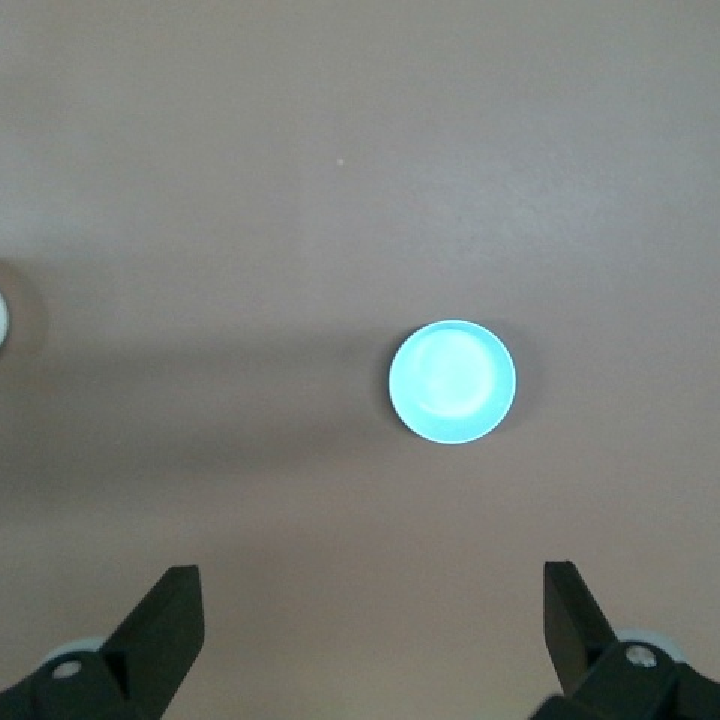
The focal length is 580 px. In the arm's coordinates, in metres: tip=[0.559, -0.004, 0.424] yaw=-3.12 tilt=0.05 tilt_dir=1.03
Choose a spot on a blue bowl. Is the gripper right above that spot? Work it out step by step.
Blue bowl: at (453, 371)
Spot straight below the gripper: (407, 357)
Offset right in the picture ≈ 0.048 m
Offset up in the picture ≈ -0.017 m
Picture right, in the arm's axes = (cos(yaw), sin(yaw)) = (cos(-3.12), sin(-3.12)) = (-1.000, -0.022)
Picture up, in the arm's axes = (-sin(yaw), cos(yaw)) = (0.022, -1.000)
Move = offset right * picture right + offset up * picture up = 0.048 * (-1.000, -0.022) + (-0.017) * (0.022, -1.000) = (-0.048, 0.016) m
New position = tip + move = (0.559, -0.004) + (-0.048, 0.016) = (0.511, 0.012) m
Length of the move = sqrt((-0.048)^2 + 0.016^2) = 0.051 m
Lined up (within 0.02 m)? 0.051 >= 0.02, so no
